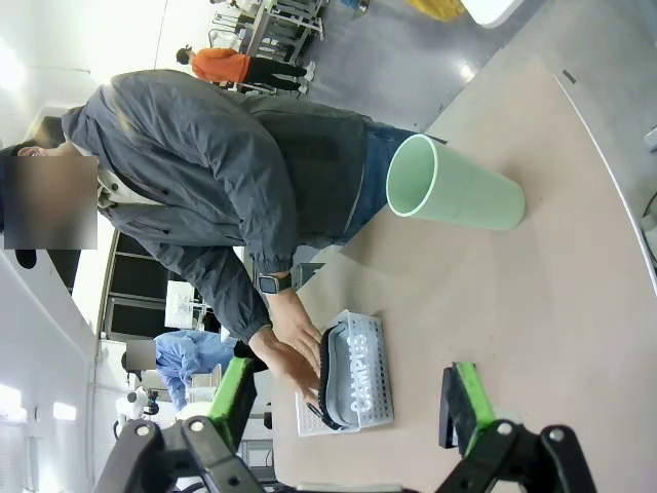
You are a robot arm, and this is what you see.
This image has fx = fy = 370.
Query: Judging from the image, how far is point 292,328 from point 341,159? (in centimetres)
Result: Roughly 35.6cm.
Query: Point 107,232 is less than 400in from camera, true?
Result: Yes.
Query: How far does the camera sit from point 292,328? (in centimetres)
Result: Roughly 68.7cm.
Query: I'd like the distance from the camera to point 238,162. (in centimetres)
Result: Roughly 58.0cm.
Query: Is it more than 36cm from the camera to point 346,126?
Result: Yes.
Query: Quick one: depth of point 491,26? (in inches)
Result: Roughly 19.3in.
